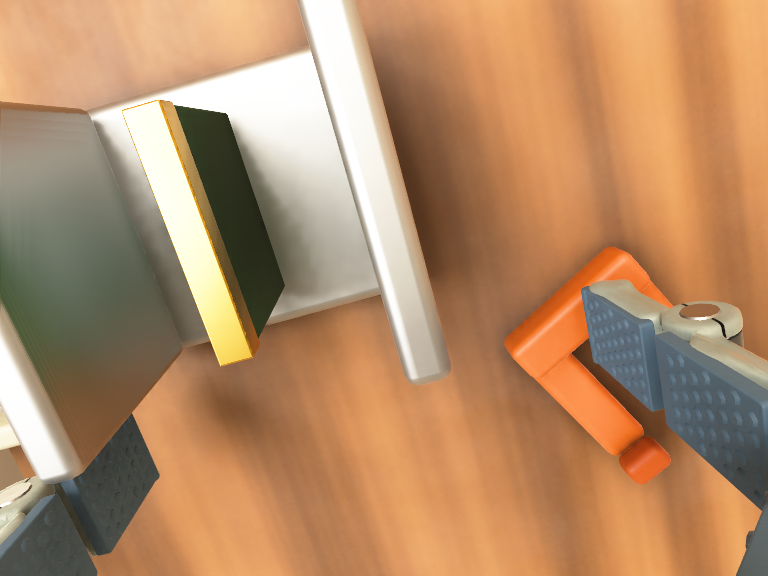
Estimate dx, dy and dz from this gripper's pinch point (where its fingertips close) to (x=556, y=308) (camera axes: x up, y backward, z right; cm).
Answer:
(2.3, -1.3, 6.3)

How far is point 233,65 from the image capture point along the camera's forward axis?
0.168 metres

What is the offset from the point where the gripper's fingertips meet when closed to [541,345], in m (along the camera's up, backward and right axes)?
(0.010, -0.013, 0.058)

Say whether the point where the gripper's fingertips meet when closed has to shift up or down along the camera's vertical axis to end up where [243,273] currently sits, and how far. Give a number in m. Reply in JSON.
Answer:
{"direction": "up", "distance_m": 0.033}

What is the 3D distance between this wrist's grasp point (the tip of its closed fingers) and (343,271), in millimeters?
37

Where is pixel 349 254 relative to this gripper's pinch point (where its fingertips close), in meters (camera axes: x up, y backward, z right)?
(0.040, -0.009, -0.005)

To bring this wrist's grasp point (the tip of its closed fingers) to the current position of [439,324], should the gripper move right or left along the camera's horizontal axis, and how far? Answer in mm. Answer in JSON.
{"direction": "right", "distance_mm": 17}

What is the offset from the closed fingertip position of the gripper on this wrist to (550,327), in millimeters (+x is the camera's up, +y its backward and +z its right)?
(16, -11, 60)

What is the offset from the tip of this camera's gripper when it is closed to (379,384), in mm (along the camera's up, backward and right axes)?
(-5, -31, 5)

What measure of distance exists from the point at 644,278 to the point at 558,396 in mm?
48

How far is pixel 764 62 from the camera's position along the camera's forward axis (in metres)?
0.174

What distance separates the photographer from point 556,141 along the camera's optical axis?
0.178 metres

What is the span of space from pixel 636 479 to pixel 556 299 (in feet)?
0.222

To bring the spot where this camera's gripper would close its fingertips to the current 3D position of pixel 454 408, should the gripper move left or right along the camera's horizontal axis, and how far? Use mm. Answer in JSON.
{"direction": "right", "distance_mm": 32}

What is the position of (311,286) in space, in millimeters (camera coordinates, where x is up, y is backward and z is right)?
(0, -179, -24)

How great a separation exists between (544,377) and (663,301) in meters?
0.046

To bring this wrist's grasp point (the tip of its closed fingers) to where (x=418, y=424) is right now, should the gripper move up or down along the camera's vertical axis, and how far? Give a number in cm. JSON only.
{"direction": "down", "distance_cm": 2.1}

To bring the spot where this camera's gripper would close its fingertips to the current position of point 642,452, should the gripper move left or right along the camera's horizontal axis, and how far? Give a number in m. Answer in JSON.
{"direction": "right", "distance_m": 0.094}

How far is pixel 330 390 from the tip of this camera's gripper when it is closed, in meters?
0.034

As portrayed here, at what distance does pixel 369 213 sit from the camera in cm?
10.2
